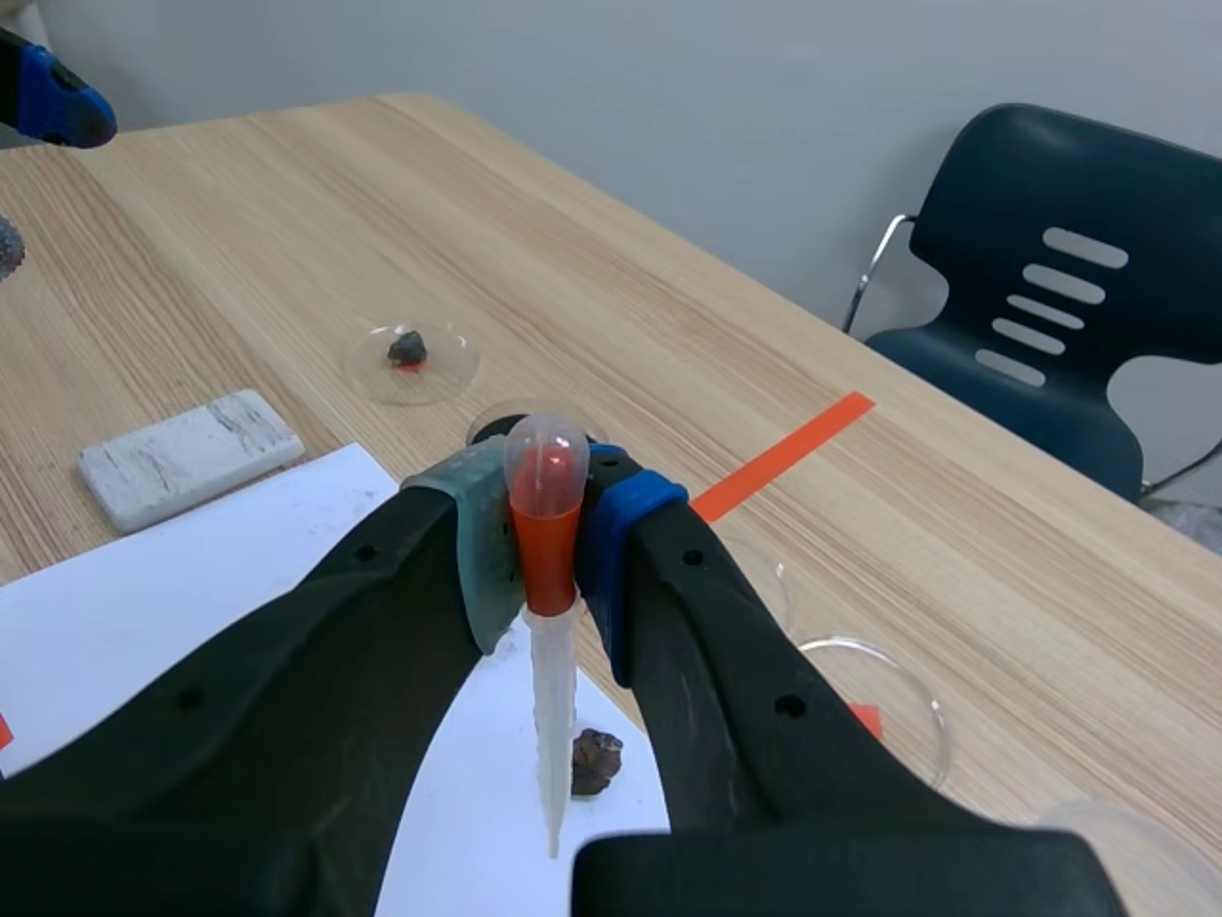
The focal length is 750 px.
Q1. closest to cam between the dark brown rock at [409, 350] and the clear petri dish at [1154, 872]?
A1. clear petri dish

